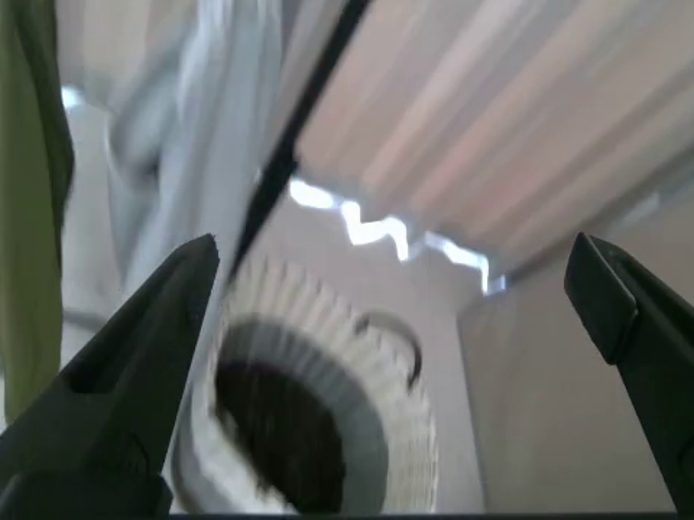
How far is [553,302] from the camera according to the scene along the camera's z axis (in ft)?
4.30

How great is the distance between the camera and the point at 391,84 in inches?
49.79

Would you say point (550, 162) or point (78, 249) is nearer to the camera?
point (78, 249)

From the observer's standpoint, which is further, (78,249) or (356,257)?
(356,257)

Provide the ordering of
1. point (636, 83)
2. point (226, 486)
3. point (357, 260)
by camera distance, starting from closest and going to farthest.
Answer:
point (226, 486) < point (636, 83) < point (357, 260)

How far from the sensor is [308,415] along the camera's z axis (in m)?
1.03

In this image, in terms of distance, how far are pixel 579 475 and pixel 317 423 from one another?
0.63 m

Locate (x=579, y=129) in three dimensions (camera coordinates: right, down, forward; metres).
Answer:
(0.665, -0.376, 1.319)

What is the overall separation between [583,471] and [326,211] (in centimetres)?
105.6

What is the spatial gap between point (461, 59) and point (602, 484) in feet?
3.51

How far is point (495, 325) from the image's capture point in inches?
58.03

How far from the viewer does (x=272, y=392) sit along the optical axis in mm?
1033

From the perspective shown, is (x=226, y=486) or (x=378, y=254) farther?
(x=378, y=254)

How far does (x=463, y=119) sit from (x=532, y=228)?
0.58 meters

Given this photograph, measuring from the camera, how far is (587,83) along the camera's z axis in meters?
1.18

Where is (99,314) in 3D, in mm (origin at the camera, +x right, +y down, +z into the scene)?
(-566, 124, 1066)

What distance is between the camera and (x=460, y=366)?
1.53 meters

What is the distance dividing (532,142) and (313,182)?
705 mm

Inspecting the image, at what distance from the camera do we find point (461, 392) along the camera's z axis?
1467mm

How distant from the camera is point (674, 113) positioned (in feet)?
4.03

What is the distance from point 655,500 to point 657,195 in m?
0.84

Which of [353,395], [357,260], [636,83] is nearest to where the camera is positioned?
[353,395]

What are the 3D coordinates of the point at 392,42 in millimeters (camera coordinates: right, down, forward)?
(112, -546, 1164)
